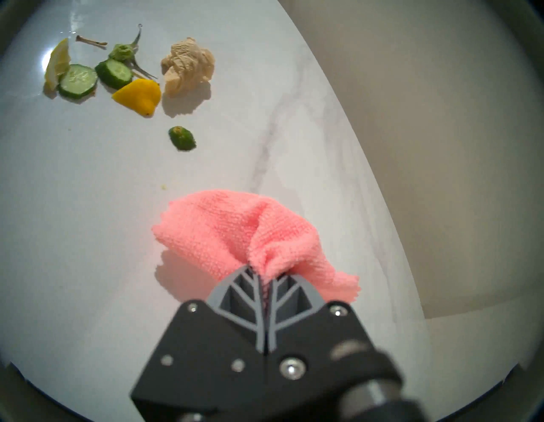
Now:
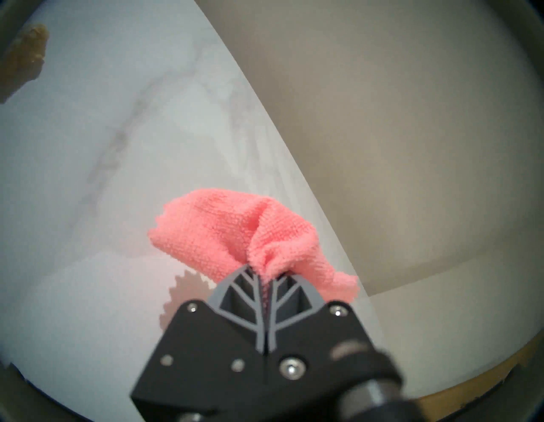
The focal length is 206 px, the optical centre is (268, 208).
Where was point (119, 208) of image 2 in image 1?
hidden
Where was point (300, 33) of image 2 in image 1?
[386, 50]
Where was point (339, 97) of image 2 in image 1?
[422, 113]
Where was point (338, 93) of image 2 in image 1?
[421, 110]
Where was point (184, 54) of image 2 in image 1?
[291, 77]
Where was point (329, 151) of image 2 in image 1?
[408, 165]
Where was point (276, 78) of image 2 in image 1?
[361, 92]
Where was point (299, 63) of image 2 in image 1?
[385, 79]
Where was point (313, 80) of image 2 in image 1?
[397, 95]
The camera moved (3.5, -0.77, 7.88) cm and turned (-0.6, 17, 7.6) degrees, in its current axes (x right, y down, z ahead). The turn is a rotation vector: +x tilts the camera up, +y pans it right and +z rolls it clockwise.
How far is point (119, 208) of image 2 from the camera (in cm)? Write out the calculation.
Match in image 1: hidden, so can't triangulate
Depth: about 13.0 cm
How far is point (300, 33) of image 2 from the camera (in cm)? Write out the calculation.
Match in image 1: (386, 50)
Lens distortion: too large to triangulate
Depth: about 63.2 cm
